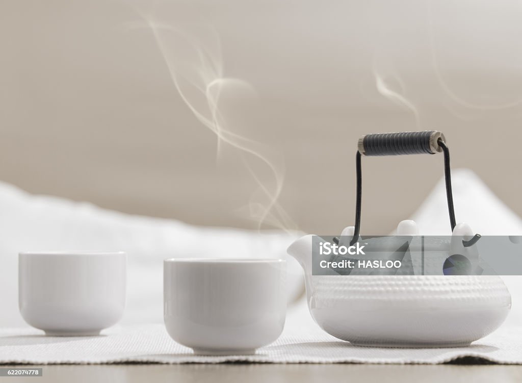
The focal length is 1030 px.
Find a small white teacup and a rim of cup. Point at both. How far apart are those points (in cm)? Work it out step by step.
Small white teacup: at (225, 303), depth ~ 65.4 cm
Rim of cup: at (224, 260), depth ~ 66.5 cm
Offset across the image ~ 2.6 cm
Depth offset = 66.5 - 65.4 = 1.1 cm
Total distance = sqrt(offset across the image**2 + depth offset**2) = sqrt(2.6**2 + 1.1**2) = 2.8 cm
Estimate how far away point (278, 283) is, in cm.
67.2
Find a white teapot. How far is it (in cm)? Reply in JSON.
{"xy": [405, 301], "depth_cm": 69.8}
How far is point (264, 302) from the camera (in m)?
0.662
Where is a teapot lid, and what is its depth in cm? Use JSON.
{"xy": [402, 239], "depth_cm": 72.7}
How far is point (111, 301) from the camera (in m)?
0.829
